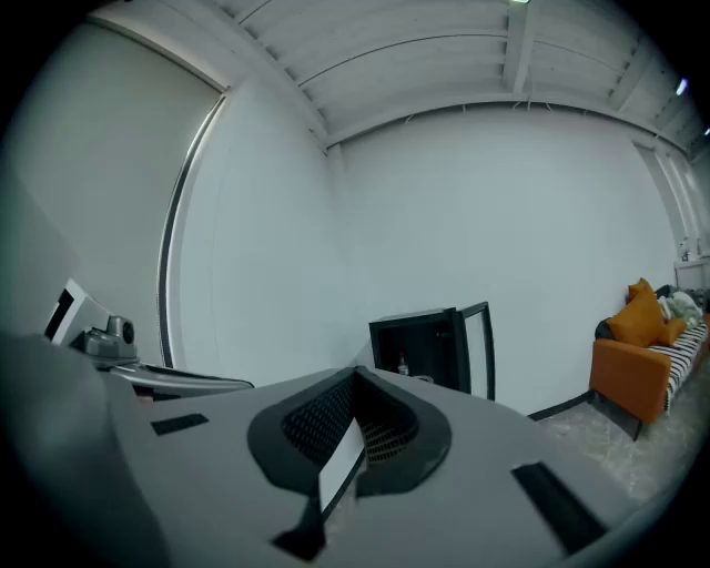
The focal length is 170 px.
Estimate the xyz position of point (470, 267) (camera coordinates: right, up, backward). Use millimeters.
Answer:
(730, 114, -942)

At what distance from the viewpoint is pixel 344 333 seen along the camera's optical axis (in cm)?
109.1

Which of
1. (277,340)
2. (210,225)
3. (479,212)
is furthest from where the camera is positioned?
(479,212)

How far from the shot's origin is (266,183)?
697 millimetres

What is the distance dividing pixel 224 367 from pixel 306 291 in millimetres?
513

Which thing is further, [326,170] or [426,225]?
[326,170]

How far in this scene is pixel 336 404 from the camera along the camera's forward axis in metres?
0.080

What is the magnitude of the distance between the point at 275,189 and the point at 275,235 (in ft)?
0.898

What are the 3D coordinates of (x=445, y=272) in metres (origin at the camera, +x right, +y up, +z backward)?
(0.574, 0.087, -1.001)

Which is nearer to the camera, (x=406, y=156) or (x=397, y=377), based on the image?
(x=397, y=377)

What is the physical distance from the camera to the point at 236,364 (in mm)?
445

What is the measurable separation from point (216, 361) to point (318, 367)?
50.1 centimetres

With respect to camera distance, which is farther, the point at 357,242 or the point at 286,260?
the point at 357,242

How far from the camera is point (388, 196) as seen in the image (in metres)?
1.193

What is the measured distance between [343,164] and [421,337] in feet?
5.228

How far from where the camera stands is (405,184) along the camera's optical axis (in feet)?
3.786

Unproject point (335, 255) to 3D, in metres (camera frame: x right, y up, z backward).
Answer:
(-0.146, 0.219, -1.199)

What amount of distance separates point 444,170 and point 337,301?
4.158 feet

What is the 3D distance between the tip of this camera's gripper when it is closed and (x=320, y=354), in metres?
0.805

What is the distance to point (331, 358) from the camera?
2.962 ft

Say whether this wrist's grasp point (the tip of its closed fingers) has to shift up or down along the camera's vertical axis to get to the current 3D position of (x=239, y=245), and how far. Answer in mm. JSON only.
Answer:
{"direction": "up", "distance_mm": 201}

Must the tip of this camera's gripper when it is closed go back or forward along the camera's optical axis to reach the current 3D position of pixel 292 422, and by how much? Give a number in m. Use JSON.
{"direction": "back", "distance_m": 0.055}

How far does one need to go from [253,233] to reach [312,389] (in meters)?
0.710

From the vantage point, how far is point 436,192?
1.061 m

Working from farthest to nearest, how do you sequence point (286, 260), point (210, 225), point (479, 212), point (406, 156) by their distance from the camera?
1. point (406, 156)
2. point (479, 212)
3. point (286, 260)
4. point (210, 225)

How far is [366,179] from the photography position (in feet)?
4.203

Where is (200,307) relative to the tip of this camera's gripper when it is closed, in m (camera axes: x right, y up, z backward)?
(-0.446, -0.011, -0.278)
